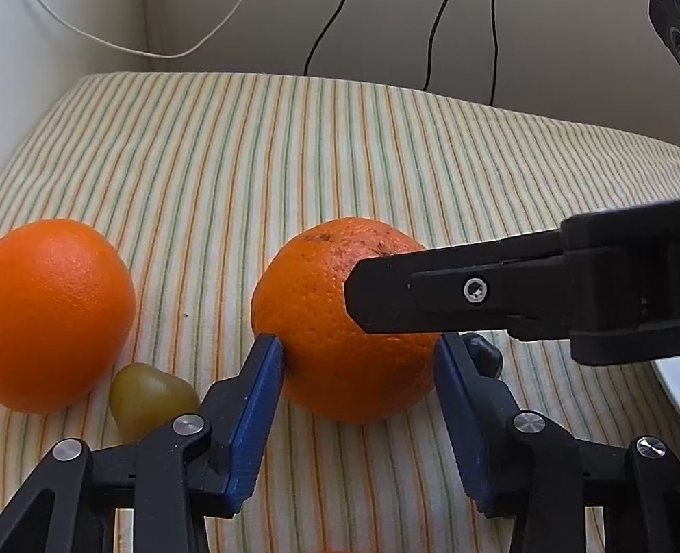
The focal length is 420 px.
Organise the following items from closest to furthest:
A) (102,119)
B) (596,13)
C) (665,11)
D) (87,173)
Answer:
(665,11), (87,173), (102,119), (596,13)

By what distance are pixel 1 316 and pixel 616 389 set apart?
0.259 meters

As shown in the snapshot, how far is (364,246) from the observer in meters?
0.133

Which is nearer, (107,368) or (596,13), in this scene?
(107,368)

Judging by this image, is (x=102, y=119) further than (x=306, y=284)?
Yes

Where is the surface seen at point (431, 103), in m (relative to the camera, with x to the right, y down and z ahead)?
(0.065, -0.122, 0.278)

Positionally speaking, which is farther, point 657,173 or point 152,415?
point 657,173

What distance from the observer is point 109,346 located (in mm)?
133

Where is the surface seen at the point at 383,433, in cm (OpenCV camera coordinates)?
(1.6, 6.0, 15.3)

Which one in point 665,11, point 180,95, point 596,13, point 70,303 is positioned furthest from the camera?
point 596,13

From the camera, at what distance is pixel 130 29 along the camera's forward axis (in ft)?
1.104

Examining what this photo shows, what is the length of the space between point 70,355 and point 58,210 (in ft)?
0.364

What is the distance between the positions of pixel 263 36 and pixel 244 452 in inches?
16.17

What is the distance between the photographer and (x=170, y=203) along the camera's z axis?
200mm

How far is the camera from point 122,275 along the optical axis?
0.143m

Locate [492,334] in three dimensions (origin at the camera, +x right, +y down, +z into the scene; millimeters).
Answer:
(70, 28, 184)

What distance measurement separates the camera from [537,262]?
6.6 cm

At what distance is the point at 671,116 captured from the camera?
44.6cm

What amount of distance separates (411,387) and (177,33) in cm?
43.1

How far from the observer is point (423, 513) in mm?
135

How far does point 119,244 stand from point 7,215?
0.082 m

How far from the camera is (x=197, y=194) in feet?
0.676

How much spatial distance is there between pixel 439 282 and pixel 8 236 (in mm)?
145
